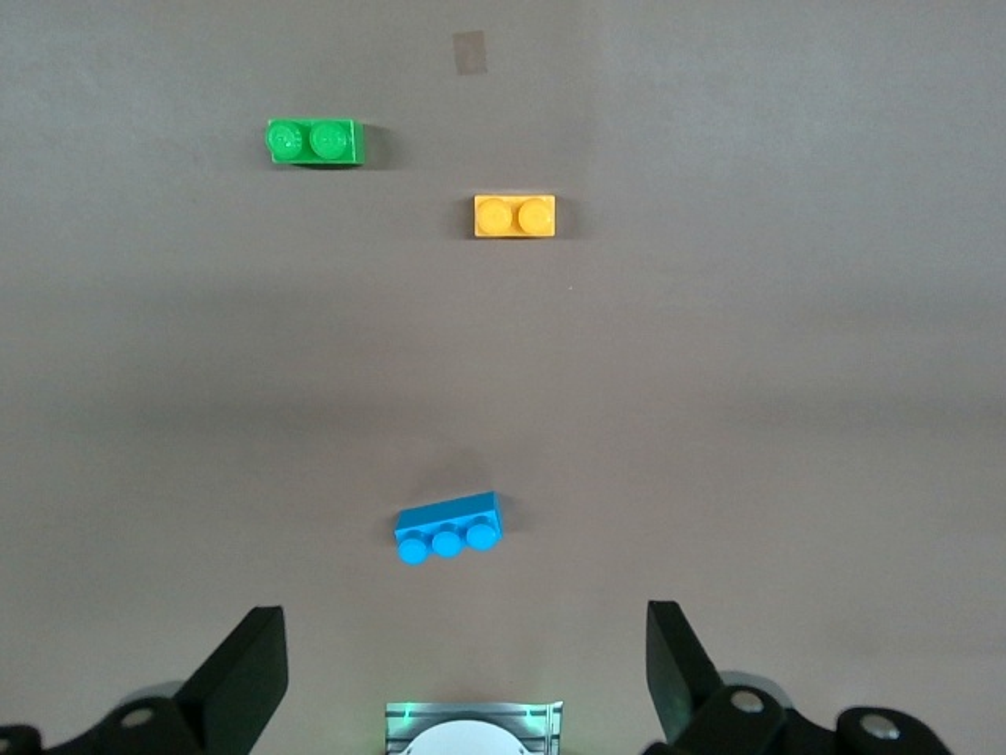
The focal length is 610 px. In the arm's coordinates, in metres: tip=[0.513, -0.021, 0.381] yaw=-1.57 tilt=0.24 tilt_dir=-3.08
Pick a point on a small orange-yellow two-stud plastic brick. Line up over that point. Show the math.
Small orange-yellow two-stud plastic brick: pixel (500, 216)
Where the gripper would land: (489, 311)
Error right in the image: about 0.011 m
Error up in the image: about 0.083 m
Image right, in the arm's axes = (cos(yaw), sin(yaw)) = (cos(-1.57), sin(-1.57)) = (0.001, -1.000)
Image up, in the arm's axes = (-sin(yaw), cos(yaw)) = (1.000, 0.001)
Move = error right * image right + error up * image up = 0.011 * (0.001, -1.000) + 0.083 * (1.000, 0.001) = (0.083, -0.011) m
Target = tip + move = (0.513, -0.021) + (0.083, -0.011) = (0.596, -0.032) m
Length of the move = sqrt(0.083^2 + (-0.011)^2) = 0.084 m
Lined up to begin with (within 0.02 m)? 0.084 >= 0.02, so no
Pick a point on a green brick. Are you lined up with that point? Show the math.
Green brick: pixel (294, 140)
Where the gripper would land: (489, 311)
Error right in the image: about -0.138 m
Error up in the image: about 0.139 m
Image right, in the arm's axes = (cos(yaw), sin(yaw)) = (cos(-1.57), sin(-1.57)) = (0.001, -1.000)
Image up, in the arm's axes = (-sin(yaw), cos(yaw)) = (1.000, 0.001)
Move = error right * image right + error up * image up = -0.138 * (0.001, -1.000) + 0.139 * (1.000, 0.001) = (0.139, 0.138) m
Target = tip + move = (0.513, -0.021) + (0.139, 0.138) = (0.652, 0.117) m
Length of the move = sqrt(0.139^2 + 0.138^2) = 0.196 m
Lined up (within 0.02 m)? 0.196 >= 0.02, so no
